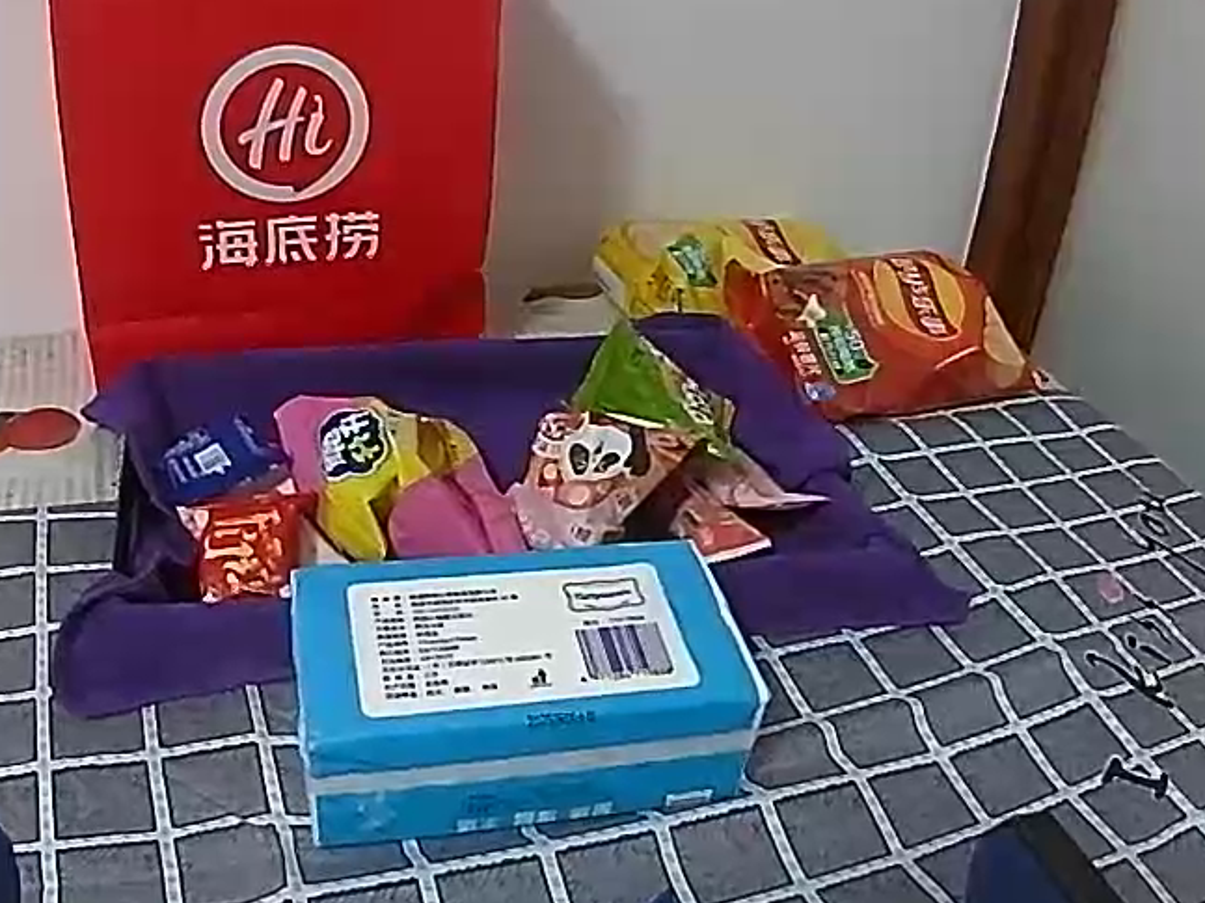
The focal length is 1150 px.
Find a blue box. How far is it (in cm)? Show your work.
Location: (466, 693)
Opposite edges: (300, 707), (759, 675)
Span in pixels = √((759 − 300)² + (707 − 675)²) = 460 px
True span ≈ 15.5 cm
Distance = focal length × true span / span in pixels = 1150 × 15.5 / 460 = 38.8 cm
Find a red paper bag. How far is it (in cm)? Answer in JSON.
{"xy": [280, 62], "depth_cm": 52.5}
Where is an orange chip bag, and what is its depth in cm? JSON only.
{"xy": [900, 332], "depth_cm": 64.0}
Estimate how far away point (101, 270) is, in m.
0.567
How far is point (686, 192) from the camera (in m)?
0.775
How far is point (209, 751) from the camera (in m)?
0.413
